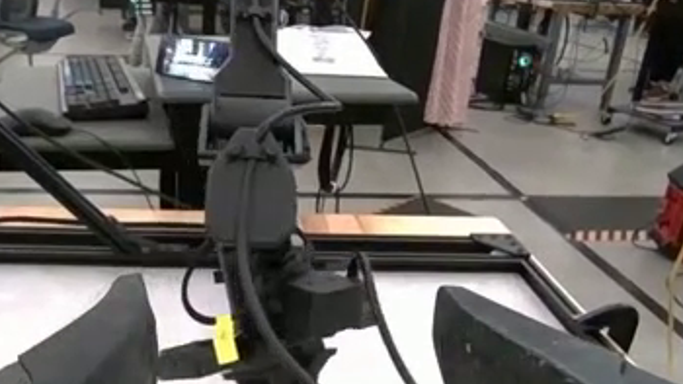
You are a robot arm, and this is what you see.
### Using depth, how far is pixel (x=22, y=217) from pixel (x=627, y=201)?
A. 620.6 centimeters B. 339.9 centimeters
B

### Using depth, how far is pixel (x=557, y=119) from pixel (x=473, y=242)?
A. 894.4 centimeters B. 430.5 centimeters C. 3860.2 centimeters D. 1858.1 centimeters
B

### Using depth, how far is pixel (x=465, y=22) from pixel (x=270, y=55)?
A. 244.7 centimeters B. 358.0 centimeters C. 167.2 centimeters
B

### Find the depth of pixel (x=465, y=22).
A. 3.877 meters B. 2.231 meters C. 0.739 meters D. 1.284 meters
A

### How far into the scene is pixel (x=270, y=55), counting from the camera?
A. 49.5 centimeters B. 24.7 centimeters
A

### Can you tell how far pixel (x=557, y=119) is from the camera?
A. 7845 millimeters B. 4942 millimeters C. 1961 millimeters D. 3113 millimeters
B

